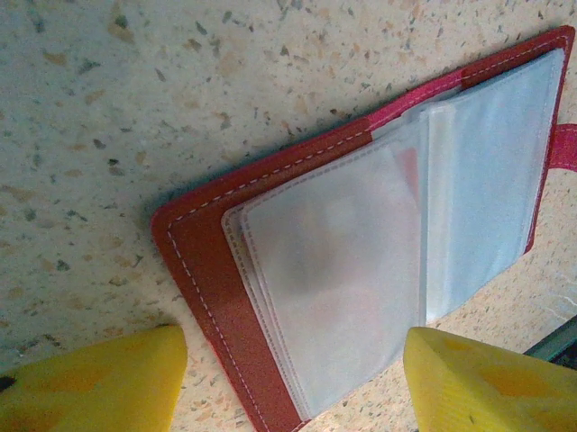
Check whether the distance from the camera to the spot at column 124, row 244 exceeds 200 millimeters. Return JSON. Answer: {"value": false}
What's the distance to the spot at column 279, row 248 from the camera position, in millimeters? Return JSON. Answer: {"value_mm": 87}
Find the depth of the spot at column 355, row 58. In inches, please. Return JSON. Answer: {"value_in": 3.4}
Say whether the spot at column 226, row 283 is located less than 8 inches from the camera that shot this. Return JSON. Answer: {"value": true}
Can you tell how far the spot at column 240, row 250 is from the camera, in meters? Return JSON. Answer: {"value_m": 0.083}
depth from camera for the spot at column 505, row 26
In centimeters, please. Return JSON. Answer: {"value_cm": 11.2}
